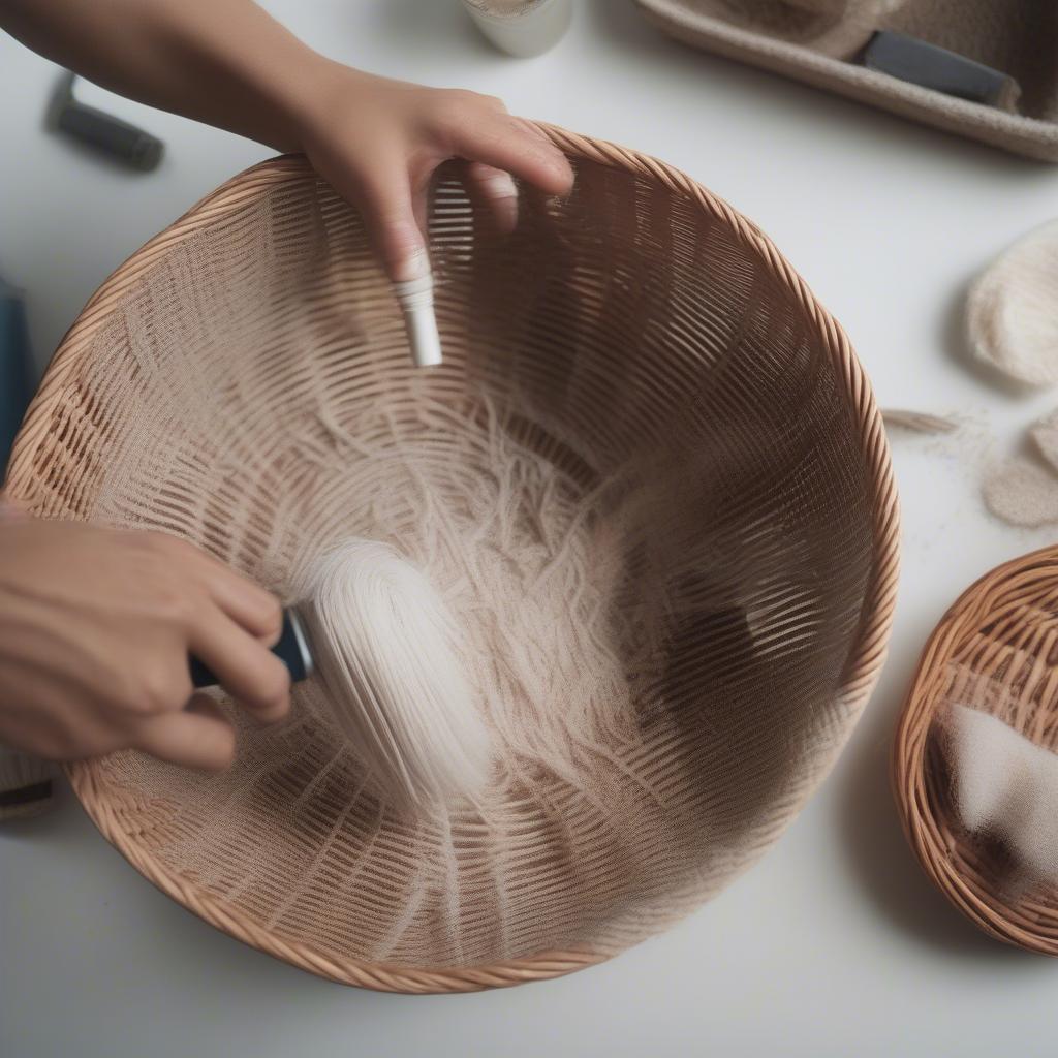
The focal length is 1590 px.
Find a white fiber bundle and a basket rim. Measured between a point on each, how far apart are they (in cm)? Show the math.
White fiber bundle: pixel (395, 673), depth ≈ 79.2 cm
Basket rim: pixel (863, 636), depth ≈ 72.8 cm
Difference across the image ≈ 22.1 cm
Depth difference = 79.2 - 72.8 = 6.4 cm
Straight-line distance = √(difference across the image² + depth difference²) = √(22.1² + 6.4²) = 23.0 cm
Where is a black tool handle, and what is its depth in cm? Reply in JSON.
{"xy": [939, 70], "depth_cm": 87.2}
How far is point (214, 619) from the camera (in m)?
0.700
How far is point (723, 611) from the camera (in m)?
0.873
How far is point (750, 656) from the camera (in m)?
0.852
